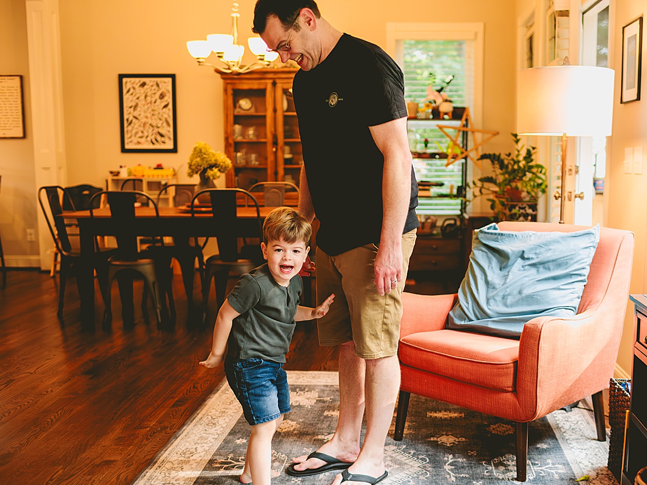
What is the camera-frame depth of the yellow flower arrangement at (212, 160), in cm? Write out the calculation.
Opposite edges: (194, 146), (230, 167)
Physical size across the view: about 31.3 cm
Size in pixels = sqrt((230 - 194)^2 + (167 - 146)^2) = 42 px
Focal length: about 670 px
Depth = focal length * physical size / size in pixels = 670 * 31.3 / 42 = 499.3 cm
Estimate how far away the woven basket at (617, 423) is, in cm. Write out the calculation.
Opposite edges: (619, 378), (617, 480)
Physical size across the view: about 35.1 cm
Size in pixels = sqrt((619 - 617)^2 + (480 - 378)^2) = 102 px
Depth = focal length * physical size / size in pixels = 670 * 35.1 / 102 = 230.6 cm
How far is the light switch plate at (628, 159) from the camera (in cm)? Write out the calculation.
Opposite edges: (629, 147), (627, 173)
Physical size across the view: about 12.1 cm
Size in pixels = sqrt((629 - 627)^2 + (173 - 147)^2) = 26 px
Depth = focal length * physical size / size in pixels = 670 * 12.1 / 26 = 311.8 cm
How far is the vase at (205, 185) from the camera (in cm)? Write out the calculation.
Opposite edges: (208, 178), (200, 203)
Physical size across the view: about 20.2 cm
Size in pixels = sqrt((208 - 200)^2 + (203 - 178)^2) = 26 px
Depth = focal length * physical size / size in pixels = 670 * 20.2 / 26 = 520.5 cm
